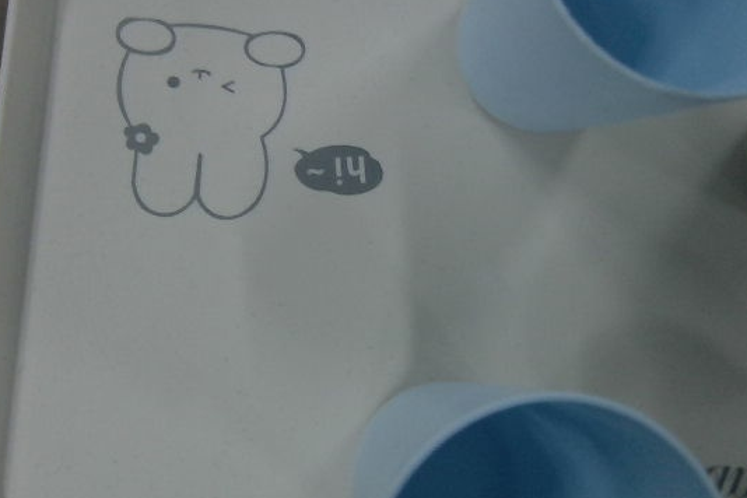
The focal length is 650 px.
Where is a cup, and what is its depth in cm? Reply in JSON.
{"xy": [467, 467], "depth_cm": 19.8}
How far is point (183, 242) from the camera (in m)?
0.203
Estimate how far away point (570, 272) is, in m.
0.213
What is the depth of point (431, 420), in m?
0.159
